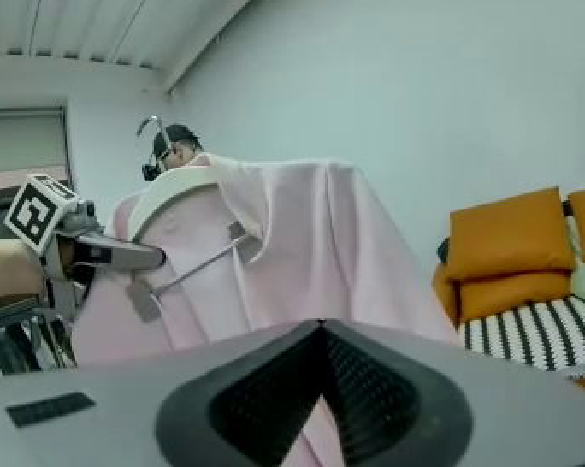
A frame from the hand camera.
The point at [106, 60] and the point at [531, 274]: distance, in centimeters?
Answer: The distance is about 339.5 cm.
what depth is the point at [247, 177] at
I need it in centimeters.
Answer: It's roughly 28.5 cm from the lens.
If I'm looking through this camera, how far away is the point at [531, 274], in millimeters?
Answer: Approximately 735 mm.
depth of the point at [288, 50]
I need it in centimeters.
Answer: 151.4 cm, roughly.
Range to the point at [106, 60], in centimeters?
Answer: Approximately 187.1 cm.
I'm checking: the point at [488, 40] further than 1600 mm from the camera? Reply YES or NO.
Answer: NO
